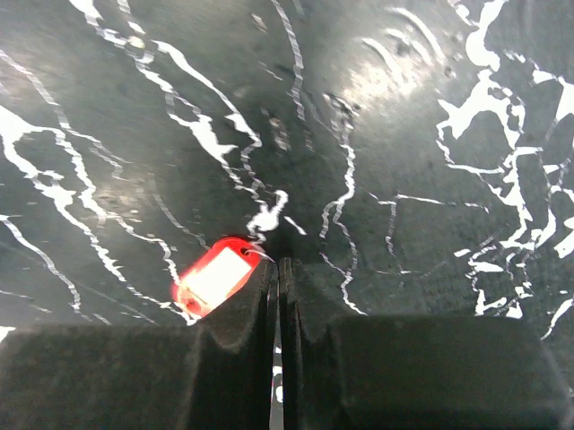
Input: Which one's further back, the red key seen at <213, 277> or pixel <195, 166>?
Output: That would be the red key seen at <213, 277>.
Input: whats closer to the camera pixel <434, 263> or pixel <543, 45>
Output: Looks like pixel <543, 45>.
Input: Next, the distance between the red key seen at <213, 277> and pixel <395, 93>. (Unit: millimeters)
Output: It comes to 102 millimetres.
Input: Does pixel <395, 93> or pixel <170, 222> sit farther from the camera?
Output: That would be pixel <170, 222>.
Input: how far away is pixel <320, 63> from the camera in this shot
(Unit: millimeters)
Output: Pixel <320, 63> sits about 109 millimetres away.
